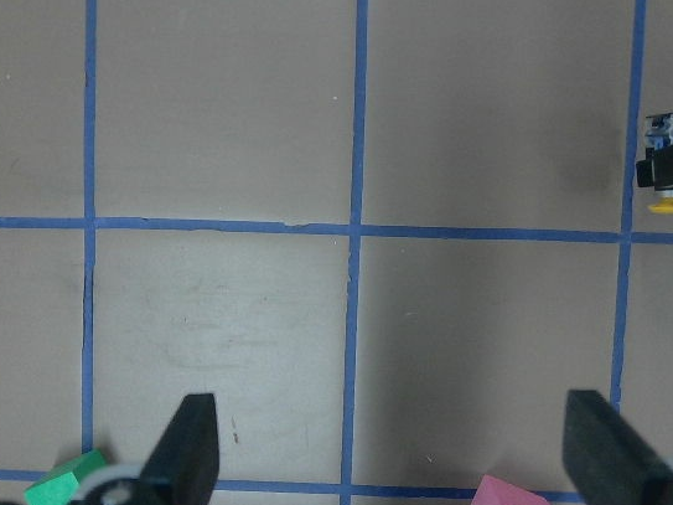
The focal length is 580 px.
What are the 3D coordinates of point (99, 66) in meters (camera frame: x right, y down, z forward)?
(-0.209, -0.164, 0.518)

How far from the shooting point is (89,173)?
0.523 metres

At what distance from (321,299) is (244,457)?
0.161 m

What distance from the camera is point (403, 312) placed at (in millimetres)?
517

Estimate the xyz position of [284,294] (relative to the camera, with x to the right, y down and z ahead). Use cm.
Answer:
(-4.7, 3.8, 52.1)

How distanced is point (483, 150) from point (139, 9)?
12.84 inches

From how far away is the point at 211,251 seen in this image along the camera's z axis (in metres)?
0.522

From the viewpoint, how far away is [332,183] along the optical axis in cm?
51.4

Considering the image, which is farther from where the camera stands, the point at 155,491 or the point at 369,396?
the point at 369,396

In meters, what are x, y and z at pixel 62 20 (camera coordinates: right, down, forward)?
(-0.241, -0.204, 0.518)

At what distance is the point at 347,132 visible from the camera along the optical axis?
0.512m

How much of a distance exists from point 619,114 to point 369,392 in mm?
328

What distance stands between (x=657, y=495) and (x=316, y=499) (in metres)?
0.468

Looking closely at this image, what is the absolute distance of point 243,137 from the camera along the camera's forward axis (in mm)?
516

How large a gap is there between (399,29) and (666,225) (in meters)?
0.290

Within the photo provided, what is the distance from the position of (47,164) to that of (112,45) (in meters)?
0.120

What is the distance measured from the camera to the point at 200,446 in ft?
0.420

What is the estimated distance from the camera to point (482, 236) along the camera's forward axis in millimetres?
511

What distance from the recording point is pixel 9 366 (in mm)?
534

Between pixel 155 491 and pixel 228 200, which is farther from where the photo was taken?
pixel 228 200
